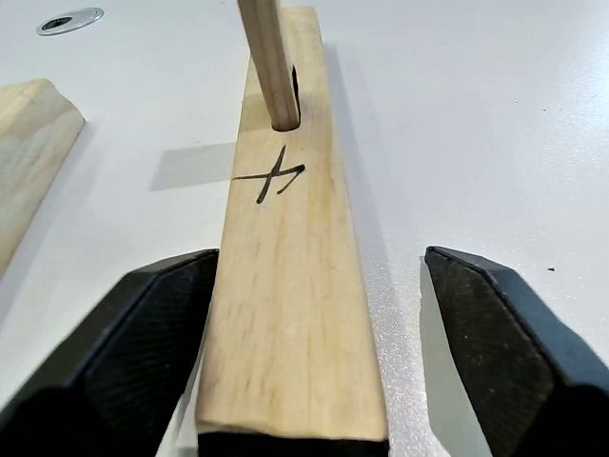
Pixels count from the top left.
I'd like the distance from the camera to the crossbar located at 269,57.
I'd say 8.6 cm.

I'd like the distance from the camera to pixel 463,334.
I'd say 6.8 cm.

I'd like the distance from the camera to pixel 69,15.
I'd say 26.7 cm.

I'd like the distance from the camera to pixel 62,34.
I'd say 24.4 cm.

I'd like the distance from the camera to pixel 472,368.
I'd say 6.5 cm.

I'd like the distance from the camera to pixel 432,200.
I'd say 11.9 cm.

